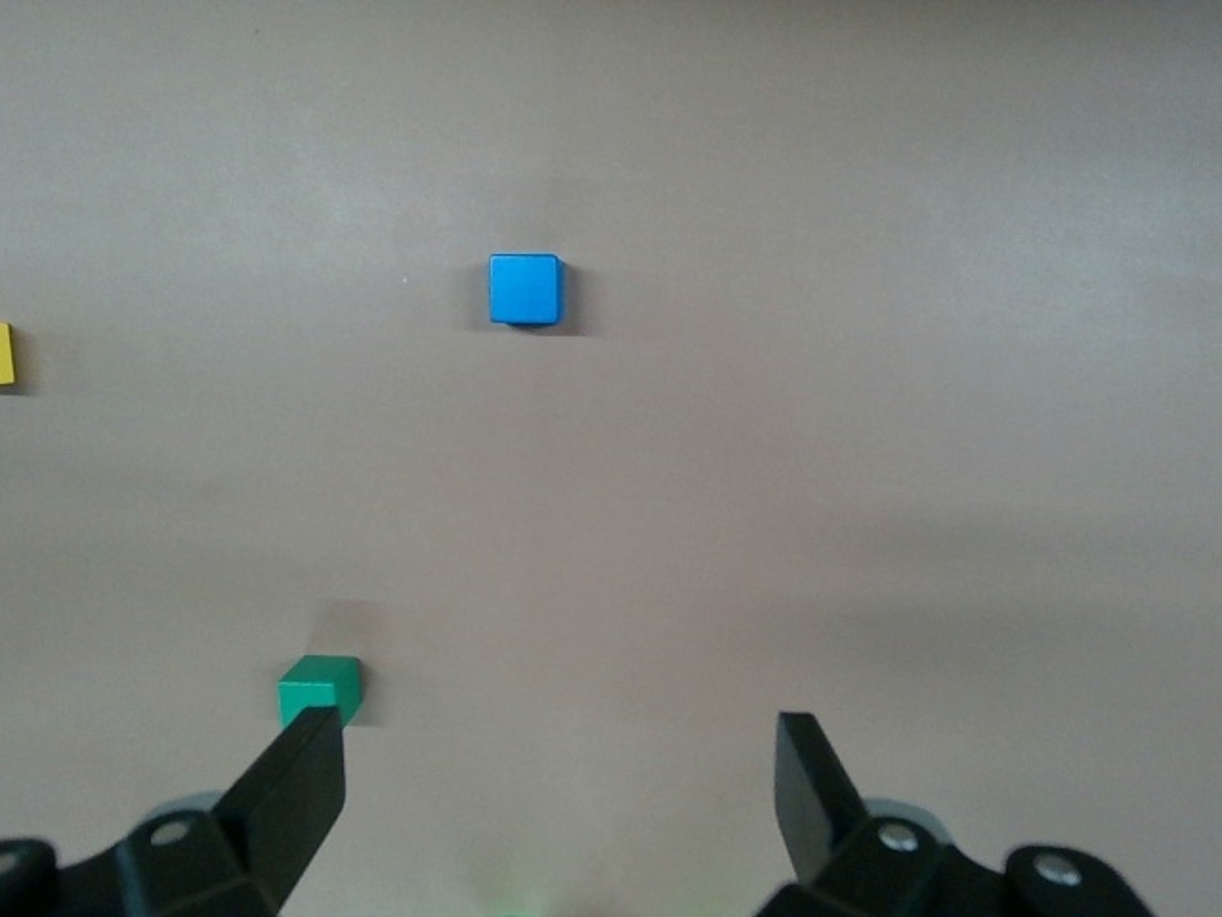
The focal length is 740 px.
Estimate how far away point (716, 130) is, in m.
0.559
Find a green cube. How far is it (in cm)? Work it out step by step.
Location: (319, 679)
Opposite edges: (279, 691), (359, 688)
Size in the image = √((359 − 279)² + (691 − 688)²) = 80 px
Real size ≈ 6.4 cm
Depth = focal length × real size ÷ size in the image = 740 × 6.4 ÷ 80 = 59.2 cm
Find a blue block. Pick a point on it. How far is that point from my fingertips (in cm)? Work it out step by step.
Where the fingertips would meet: at (567, 730), depth ≈ 16.4 cm
Blue block: at (524, 281), depth ≈ 53.4 cm
Ahead = object depth − fingertip depth = 53.4 − 16.4 = 37.0 cm
Right of the fingertips ≈ -5.6 cm
Down from the fingertips ≈ -19.0 cm
Distance = √(ahead² + right² + down²) = √(37.0² + (-5.6)² + (-19.0)²) = 42.0 cm
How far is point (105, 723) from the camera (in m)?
0.675
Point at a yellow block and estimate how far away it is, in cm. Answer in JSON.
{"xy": [6, 333], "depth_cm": 60.4}
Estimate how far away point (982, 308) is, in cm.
57.6
